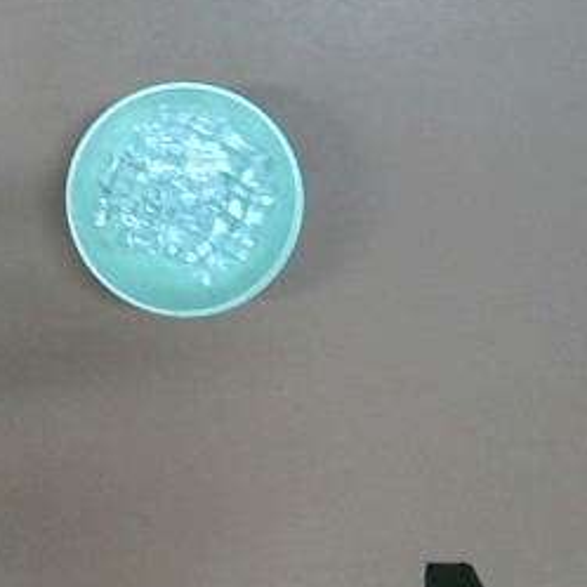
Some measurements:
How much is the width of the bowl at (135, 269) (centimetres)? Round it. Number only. 14
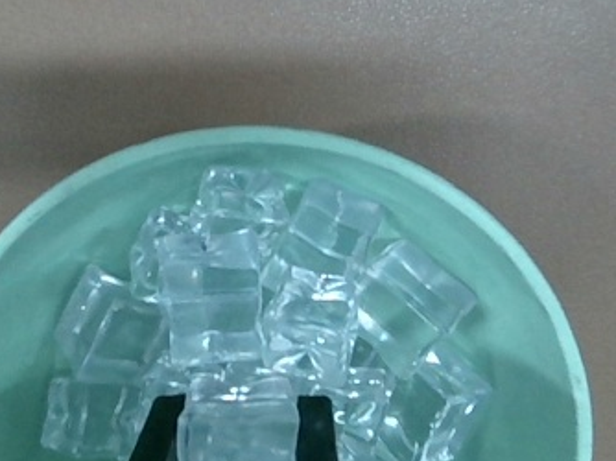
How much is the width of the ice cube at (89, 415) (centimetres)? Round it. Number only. 2
